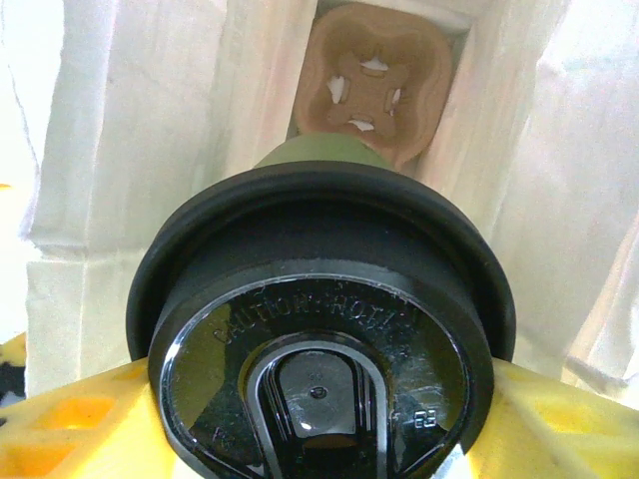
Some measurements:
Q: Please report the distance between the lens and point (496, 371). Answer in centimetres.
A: Depth: 8.3 cm.
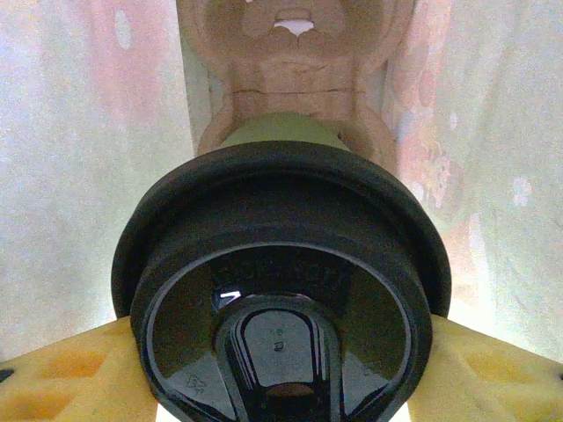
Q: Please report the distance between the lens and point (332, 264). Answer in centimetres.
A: Depth: 7.3 cm.
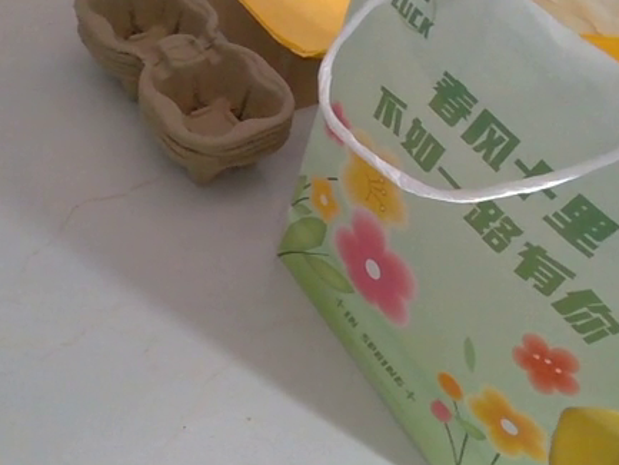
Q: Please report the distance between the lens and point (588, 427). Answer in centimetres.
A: Depth: 8.8 cm.
